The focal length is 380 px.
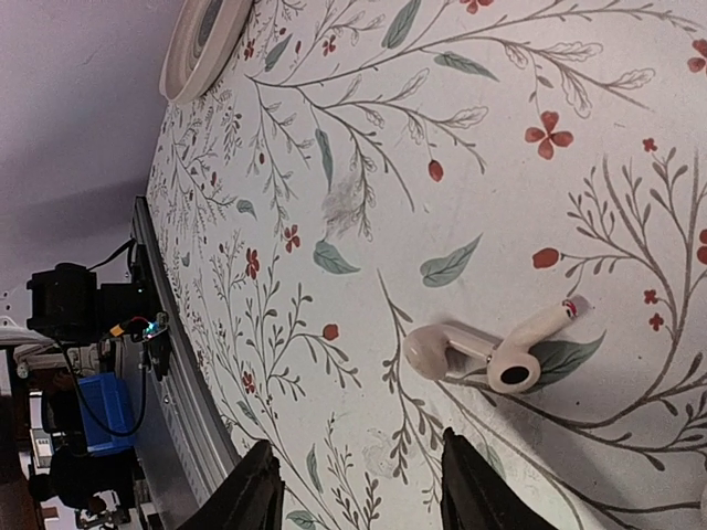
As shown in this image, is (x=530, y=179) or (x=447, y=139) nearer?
(x=530, y=179)

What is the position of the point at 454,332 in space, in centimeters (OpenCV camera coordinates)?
(3.2, 2.2, 11.6)

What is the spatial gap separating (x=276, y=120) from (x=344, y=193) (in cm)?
8.1

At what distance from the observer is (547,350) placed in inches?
3.79

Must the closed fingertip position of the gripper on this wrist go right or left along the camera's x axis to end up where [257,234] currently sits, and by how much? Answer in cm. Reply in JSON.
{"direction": "left", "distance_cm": 5.9}

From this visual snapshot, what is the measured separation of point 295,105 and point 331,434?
6.74 inches

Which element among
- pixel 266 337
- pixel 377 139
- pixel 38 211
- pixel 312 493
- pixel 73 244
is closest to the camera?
pixel 377 139

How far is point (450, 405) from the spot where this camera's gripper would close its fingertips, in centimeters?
4.1

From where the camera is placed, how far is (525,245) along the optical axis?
102 mm

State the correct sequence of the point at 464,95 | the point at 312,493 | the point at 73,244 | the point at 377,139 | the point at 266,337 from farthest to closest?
the point at 73,244 > the point at 266,337 > the point at 312,493 > the point at 377,139 > the point at 464,95

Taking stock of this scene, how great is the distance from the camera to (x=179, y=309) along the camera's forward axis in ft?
1.120

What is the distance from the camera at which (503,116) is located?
0.107m

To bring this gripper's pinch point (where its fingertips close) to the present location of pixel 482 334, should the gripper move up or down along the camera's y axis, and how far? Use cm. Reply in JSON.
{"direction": "up", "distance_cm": 3.0}

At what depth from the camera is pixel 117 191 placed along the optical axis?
0.526 meters

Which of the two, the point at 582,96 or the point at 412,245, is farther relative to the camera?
the point at 412,245

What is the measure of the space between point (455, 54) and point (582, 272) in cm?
8.7

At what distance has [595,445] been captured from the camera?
82 mm

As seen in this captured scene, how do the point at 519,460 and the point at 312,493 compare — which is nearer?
the point at 519,460

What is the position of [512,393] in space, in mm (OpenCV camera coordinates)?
(48, 40, 103)

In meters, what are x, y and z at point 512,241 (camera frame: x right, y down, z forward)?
(0.047, -0.006, 0.106)

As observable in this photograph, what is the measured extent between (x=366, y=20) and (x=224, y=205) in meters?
0.163

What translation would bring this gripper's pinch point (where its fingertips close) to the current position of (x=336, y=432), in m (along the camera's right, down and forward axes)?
(-0.010, 0.026, 0.070)

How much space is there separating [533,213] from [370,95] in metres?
0.088

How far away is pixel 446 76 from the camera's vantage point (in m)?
0.122

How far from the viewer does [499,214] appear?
0.356 ft

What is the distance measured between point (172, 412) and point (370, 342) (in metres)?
0.331

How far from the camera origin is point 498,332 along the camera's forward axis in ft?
0.354
